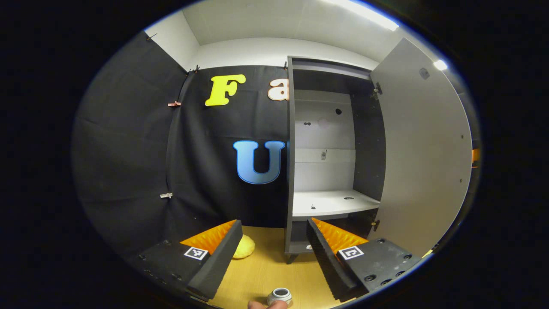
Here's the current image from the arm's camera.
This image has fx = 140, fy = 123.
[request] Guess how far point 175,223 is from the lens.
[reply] 726 mm
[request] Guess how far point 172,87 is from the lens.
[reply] 716 mm
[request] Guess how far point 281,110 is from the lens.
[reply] 877 mm
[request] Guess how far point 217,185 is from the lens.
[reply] 836 mm
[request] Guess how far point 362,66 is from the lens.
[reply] 399 mm
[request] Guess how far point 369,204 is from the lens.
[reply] 396 mm
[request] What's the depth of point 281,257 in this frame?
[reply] 489 mm
